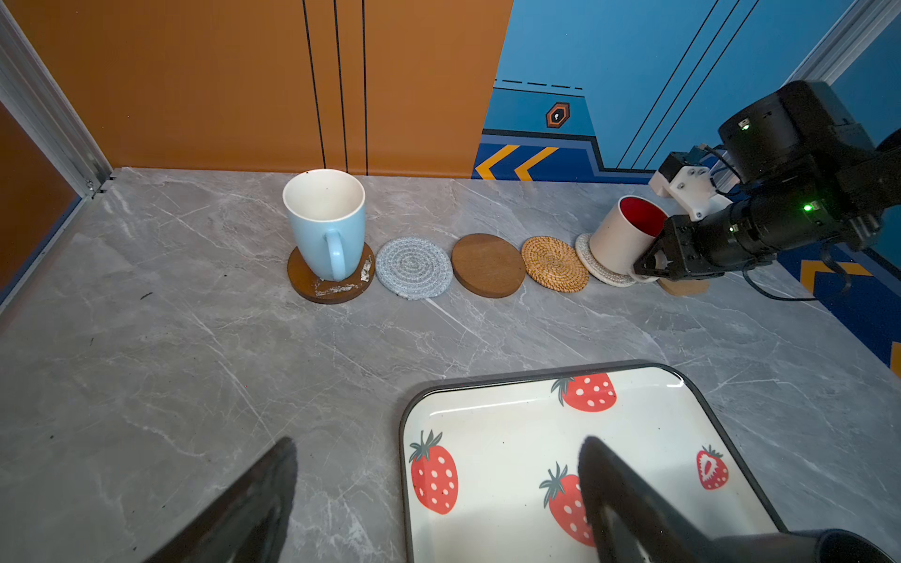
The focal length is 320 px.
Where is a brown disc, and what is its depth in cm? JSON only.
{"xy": [489, 268], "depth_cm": 45.1}
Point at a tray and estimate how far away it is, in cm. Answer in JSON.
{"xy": [492, 438], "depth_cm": 31.8}
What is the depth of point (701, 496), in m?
0.316
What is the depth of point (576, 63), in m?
0.510
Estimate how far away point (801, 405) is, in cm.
40.3
